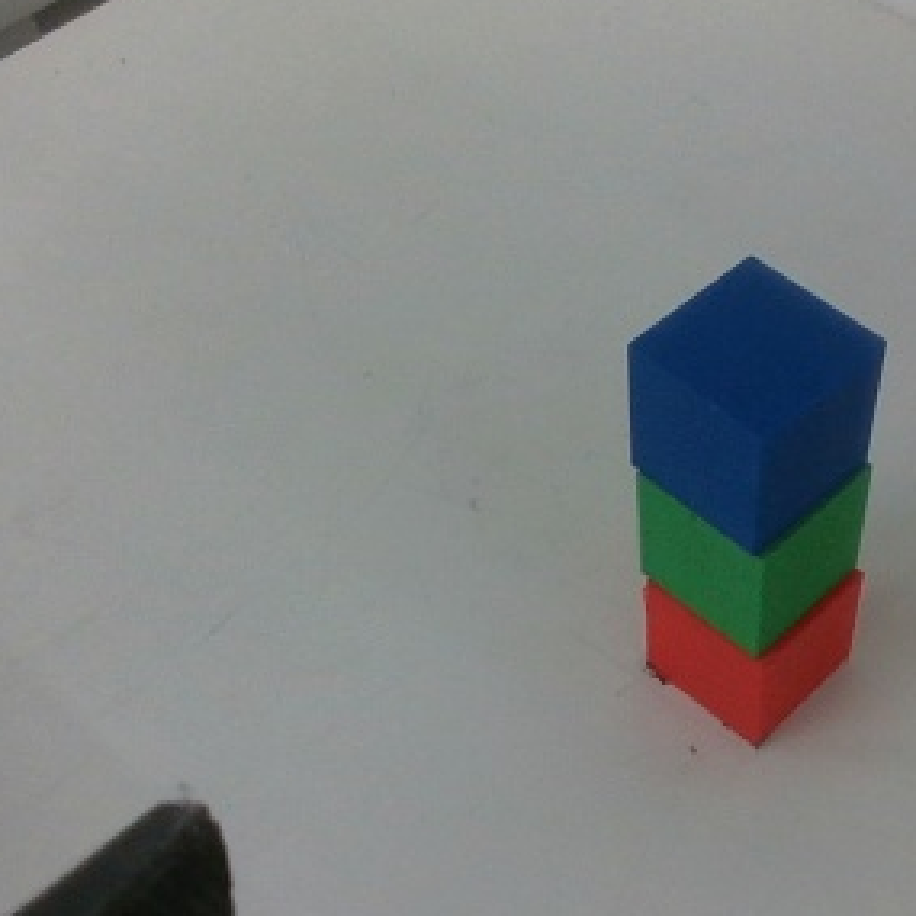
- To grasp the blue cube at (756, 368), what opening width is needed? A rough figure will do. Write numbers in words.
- seven centimetres
